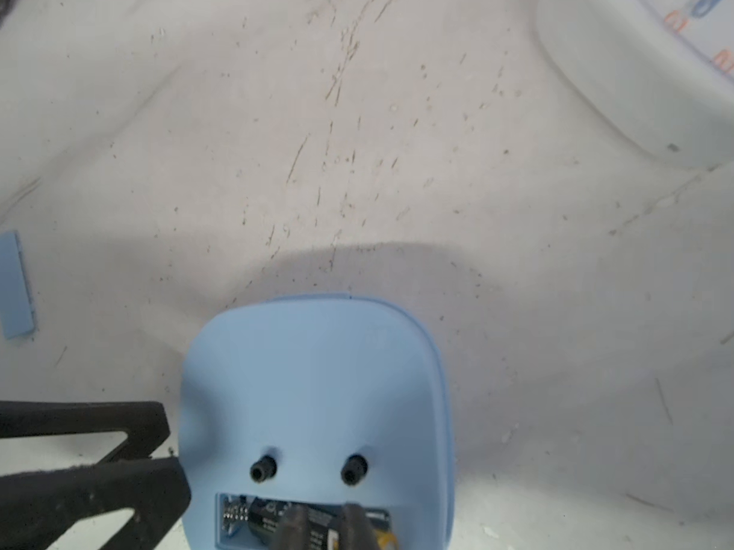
camera-nearest of the surface at (670, 171) and the surface at (665, 10) = the surface at (665, 10)
viewer distance to the surface at (281, 413) = 124 millimetres
sensor-to-surface at (651, 145) distance = 141 millimetres
the surface at (542, 135) camera range = 158 millimetres
the surface at (253, 215) z distance from camera = 177 millimetres
